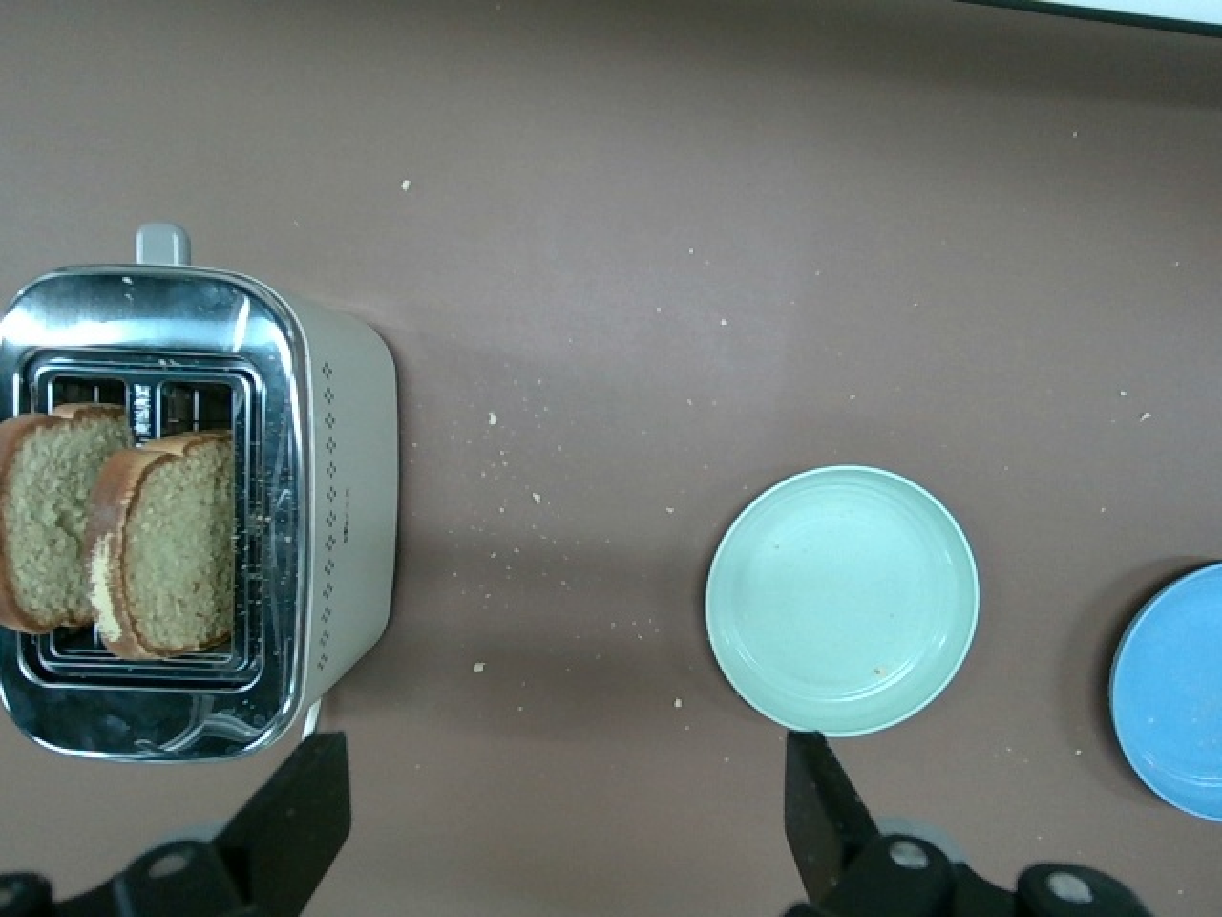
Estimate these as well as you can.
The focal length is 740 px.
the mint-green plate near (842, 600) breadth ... 20.0 cm
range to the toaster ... 35.2 cm
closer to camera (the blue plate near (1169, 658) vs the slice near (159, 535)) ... the slice
